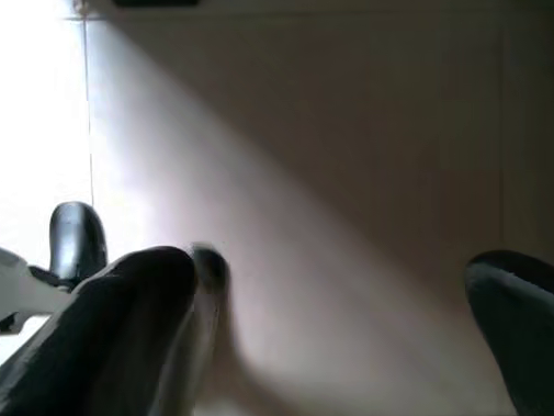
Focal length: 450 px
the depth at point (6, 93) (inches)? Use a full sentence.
Point (6, 93) has a depth from the camera of 25.2 in.
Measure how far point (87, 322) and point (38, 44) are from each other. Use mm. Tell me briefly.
Straight-line distance, point (87, 322) to point (38, 44): 688 mm.
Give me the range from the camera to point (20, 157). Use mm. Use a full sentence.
Seen from the camera, point (20, 157) lies at a depth of 640 mm.
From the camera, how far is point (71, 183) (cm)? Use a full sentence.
Point (71, 183) has a depth from the camera of 63.7 cm.
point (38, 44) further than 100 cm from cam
No.
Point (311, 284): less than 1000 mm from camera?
Yes.
